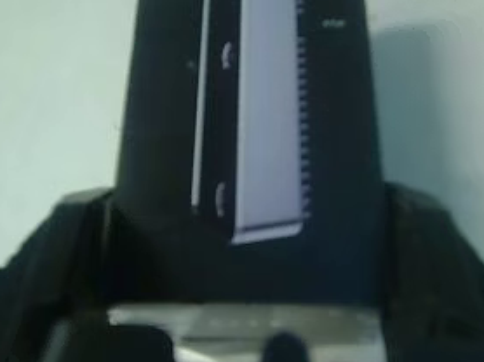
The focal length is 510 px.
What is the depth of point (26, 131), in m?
0.225
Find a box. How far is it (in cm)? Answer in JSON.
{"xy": [251, 194], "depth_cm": 10.3}
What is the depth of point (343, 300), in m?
0.094
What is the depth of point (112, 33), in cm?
22.6
